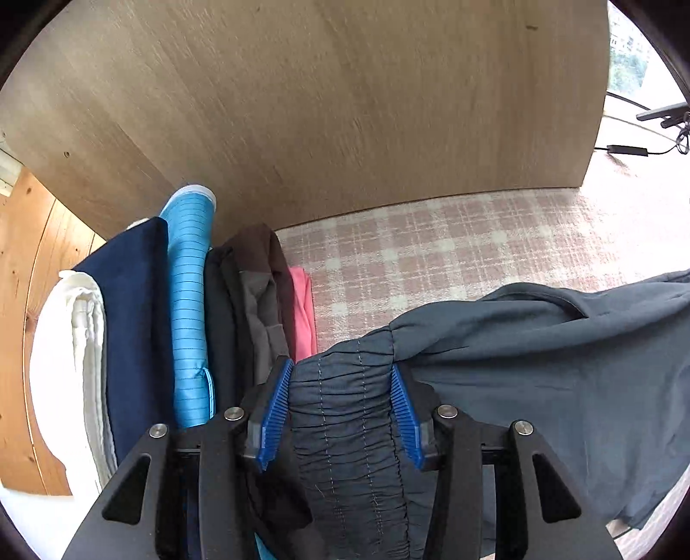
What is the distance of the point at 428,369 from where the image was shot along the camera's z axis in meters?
0.12

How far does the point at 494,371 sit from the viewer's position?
0.379ft

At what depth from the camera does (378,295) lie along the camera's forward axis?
218 mm

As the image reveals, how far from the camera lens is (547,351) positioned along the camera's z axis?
10.6 centimetres

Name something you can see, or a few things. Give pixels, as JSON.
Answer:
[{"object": "wooden panel", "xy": [324, 107]}, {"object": "pink checked blanket", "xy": [431, 250]}, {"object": "gathered elastic waistband", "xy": [341, 413]}]

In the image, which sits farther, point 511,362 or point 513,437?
point 511,362

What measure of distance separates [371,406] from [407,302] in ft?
0.36

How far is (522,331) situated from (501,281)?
3.50 inches

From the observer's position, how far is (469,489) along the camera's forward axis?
40mm

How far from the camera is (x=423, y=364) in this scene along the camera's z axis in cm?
12.2

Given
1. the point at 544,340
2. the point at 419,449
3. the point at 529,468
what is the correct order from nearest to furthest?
the point at 529,468 < the point at 419,449 < the point at 544,340

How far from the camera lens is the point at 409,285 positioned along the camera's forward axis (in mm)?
213

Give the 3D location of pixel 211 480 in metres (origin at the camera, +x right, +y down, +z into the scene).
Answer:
(-0.030, 0.045, 0.044)

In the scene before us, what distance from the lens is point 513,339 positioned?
0.11 metres

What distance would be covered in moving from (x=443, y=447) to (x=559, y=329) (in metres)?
0.10

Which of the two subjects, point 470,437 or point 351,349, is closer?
point 470,437

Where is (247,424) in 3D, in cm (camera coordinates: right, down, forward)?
(-2.8, 4.1, 6.8)
